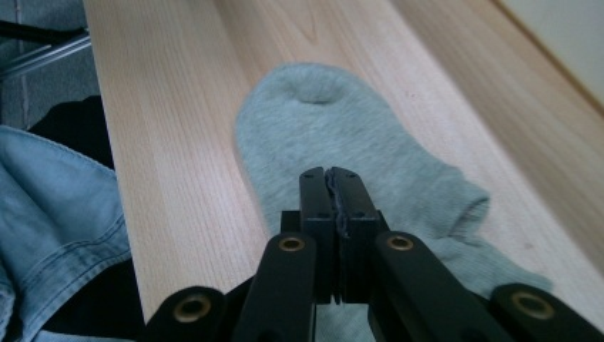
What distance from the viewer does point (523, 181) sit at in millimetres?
129

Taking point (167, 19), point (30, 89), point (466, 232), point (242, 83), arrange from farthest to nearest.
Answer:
point (30, 89) → point (167, 19) → point (242, 83) → point (466, 232)

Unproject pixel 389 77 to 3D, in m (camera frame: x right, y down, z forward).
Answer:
(0.044, -0.046, 0.154)

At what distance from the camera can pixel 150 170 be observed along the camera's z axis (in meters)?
0.157

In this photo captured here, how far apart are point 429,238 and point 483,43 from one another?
4.19 inches

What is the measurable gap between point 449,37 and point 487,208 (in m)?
0.089

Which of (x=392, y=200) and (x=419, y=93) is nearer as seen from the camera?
(x=392, y=200)

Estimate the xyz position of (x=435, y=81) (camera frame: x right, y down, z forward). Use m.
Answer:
(0.065, -0.043, 0.150)

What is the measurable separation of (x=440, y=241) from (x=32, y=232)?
0.259 metres

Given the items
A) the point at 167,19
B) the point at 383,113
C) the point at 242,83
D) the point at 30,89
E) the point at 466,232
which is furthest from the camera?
the point at 30,89

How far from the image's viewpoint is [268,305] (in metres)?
0.047

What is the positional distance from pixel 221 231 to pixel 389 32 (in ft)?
0.436

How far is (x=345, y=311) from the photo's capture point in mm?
107

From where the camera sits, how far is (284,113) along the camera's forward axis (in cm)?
13.7

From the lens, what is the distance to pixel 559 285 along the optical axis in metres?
0.115

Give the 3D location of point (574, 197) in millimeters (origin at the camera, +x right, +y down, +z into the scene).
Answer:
(110, 11, 124)

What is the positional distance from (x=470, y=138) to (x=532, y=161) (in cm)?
2.6

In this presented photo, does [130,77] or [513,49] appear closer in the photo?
[513,49]

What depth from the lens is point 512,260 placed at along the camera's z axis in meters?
0.119

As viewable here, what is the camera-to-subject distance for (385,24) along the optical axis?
6.51 inches

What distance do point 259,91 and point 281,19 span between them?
2.42 inches

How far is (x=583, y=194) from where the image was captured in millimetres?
124

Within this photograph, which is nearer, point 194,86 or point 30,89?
point 194,86
